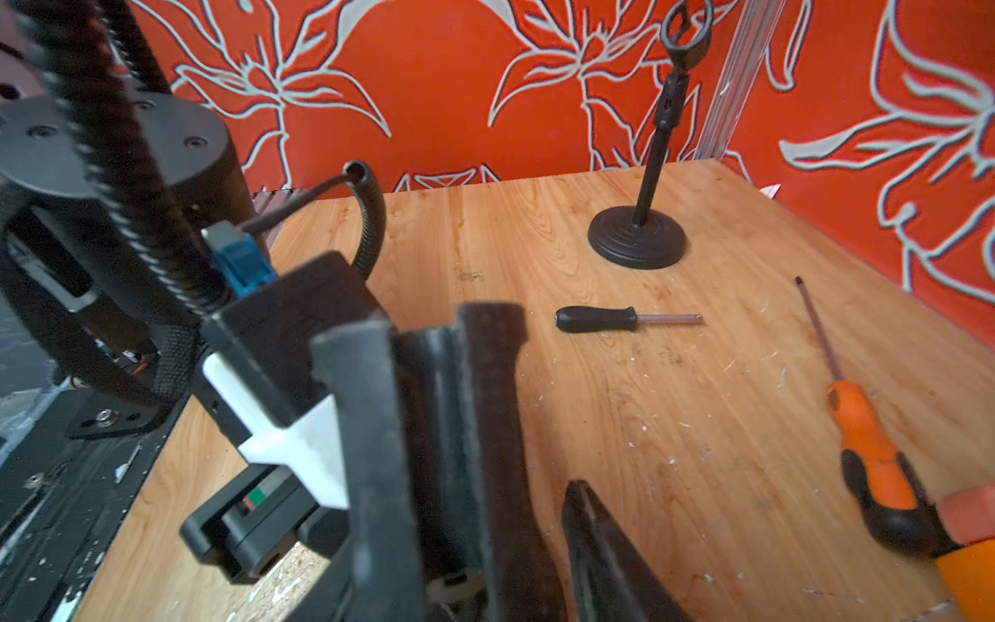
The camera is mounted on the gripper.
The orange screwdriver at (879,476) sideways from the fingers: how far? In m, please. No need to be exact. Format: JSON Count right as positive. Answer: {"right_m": 0.24}
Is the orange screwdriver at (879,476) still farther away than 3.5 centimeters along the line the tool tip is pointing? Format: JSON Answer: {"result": true}
